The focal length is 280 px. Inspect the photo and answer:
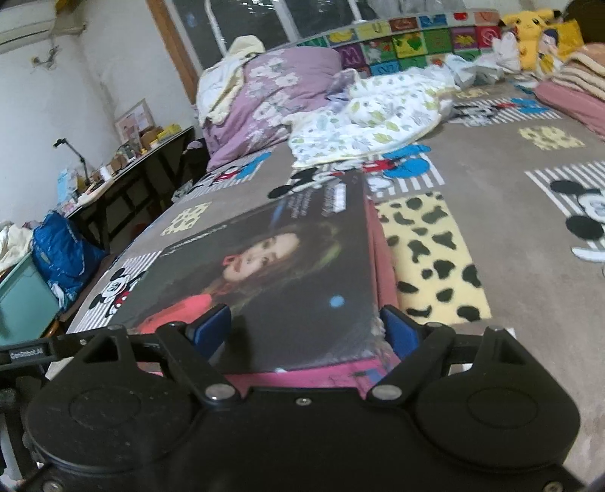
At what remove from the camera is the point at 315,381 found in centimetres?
10.3

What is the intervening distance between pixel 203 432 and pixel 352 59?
166.1 centimetres

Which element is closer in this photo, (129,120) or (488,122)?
(488,122)

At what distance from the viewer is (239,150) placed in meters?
1.113

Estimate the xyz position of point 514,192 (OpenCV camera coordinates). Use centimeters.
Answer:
(33.4, -8.1, 34.9)

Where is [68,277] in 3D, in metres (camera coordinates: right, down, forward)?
(-1.056, 0.151, 0.927)

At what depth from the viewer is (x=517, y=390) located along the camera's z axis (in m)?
0.045

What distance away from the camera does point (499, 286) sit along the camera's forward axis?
0.816 ft

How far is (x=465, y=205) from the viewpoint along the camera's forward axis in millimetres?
374

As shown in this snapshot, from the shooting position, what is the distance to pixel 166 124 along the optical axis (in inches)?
68.38

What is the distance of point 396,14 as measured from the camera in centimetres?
105.2

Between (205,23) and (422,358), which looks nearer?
(422,358)

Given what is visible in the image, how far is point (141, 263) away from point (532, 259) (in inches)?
31.77

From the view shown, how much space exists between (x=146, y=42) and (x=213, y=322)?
7.125 ft

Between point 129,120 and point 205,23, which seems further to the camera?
point 129,120

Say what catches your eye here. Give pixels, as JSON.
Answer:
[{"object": "lid", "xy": [287, 265]}, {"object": "cluttered desk", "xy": [125, 167]}, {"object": "pink box", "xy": [382, 257]}]

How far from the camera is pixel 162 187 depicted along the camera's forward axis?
2007 millimetres

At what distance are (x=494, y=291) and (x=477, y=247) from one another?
7.5 cm
